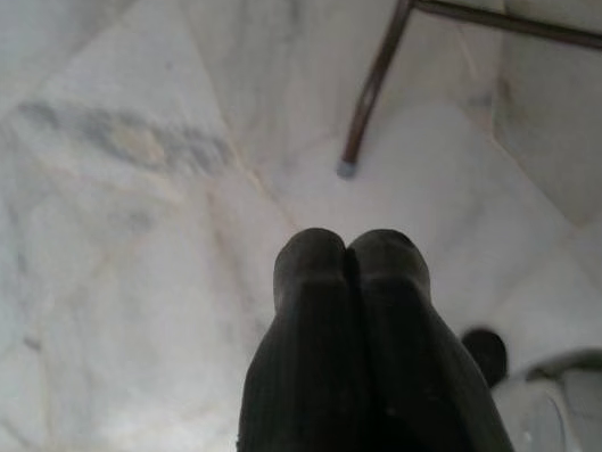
**Give an estimate of the distance between the surface at (224, 428) and the table leg at (384, 63). Measure in centimetres. Round it. Write numbers in words.**
fifty-two centimetres

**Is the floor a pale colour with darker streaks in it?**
Yes, the floor is pale with grey and brownish streaks.

**Where along the depth axis is the table leg at (384, 63), counting from the camera, in centimetres? Round it. Write numbers in words.**
fifty-six centimetres

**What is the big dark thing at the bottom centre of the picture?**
It is the gripper's pair of dark fingers, held side by side.

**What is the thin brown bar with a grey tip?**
It is a leg of a piece of furniture, such as a table or chair.

